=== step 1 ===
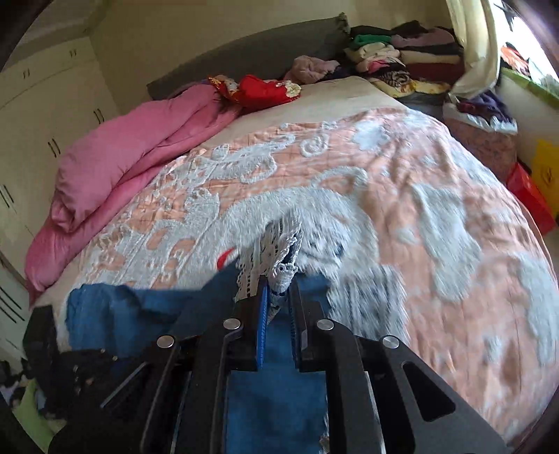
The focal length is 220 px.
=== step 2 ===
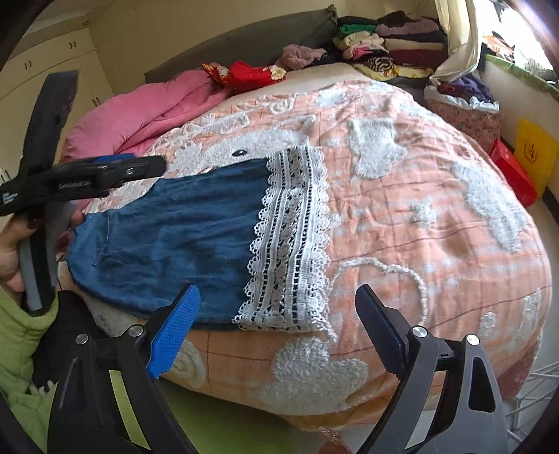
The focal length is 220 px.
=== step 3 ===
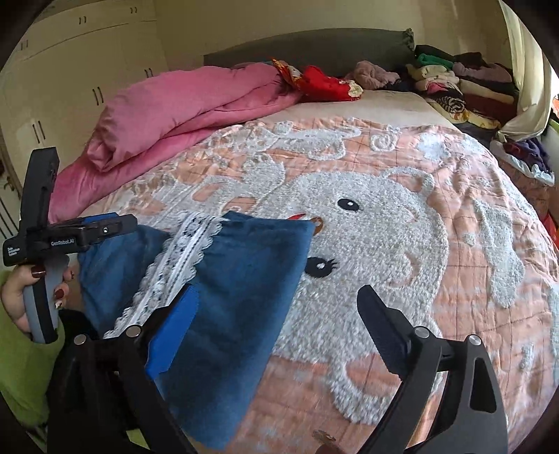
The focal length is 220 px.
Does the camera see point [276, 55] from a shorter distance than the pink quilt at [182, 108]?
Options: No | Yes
No
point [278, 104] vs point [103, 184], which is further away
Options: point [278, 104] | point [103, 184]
point [278, 104]
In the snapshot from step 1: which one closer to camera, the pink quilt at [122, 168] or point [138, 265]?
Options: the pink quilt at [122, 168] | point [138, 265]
point [138, 265]
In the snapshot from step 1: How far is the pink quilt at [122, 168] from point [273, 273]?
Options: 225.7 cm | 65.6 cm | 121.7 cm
65.6 cm
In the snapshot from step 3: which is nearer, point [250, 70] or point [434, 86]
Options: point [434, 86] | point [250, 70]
point [250, 70]
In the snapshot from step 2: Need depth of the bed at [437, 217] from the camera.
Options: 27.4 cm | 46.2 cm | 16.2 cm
16.2 cm
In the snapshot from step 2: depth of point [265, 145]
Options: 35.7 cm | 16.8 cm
35.7 cm
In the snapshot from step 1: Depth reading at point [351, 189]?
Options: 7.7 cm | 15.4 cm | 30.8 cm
30.8 cm
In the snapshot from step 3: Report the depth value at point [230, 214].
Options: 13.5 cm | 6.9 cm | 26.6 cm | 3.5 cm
26.6 cm
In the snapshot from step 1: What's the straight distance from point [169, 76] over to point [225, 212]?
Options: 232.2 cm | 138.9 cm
232.2 cm
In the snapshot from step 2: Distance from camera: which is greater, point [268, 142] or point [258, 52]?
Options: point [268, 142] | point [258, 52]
point [258, 52]
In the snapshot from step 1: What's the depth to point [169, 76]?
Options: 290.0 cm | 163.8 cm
163.8 cm
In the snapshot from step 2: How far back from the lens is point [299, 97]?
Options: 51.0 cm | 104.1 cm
51.0 cm
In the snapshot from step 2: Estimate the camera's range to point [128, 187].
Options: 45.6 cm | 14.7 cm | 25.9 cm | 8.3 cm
45.6 cm
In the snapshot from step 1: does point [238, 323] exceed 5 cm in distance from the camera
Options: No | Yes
Yes
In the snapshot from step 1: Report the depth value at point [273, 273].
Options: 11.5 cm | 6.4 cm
11.5 cm
